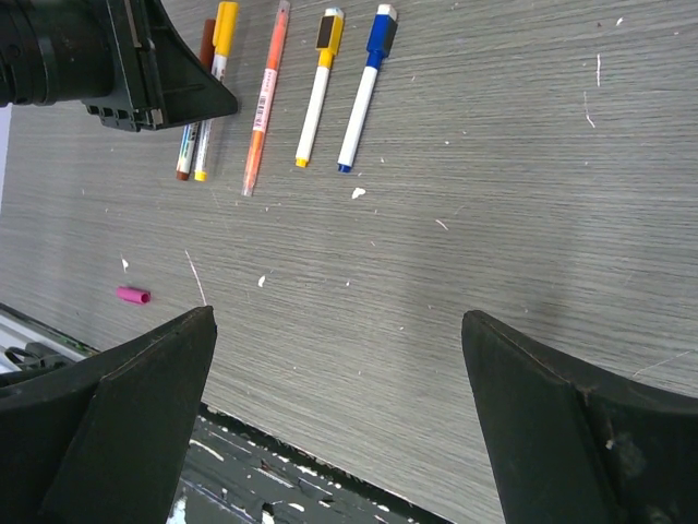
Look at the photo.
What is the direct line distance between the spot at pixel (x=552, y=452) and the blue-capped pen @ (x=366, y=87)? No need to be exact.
26 centimetres
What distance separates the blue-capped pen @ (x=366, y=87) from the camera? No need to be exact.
29 centimetres
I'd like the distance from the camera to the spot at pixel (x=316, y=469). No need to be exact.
31 centimetres
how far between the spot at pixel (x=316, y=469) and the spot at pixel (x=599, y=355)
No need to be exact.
20 centimetres
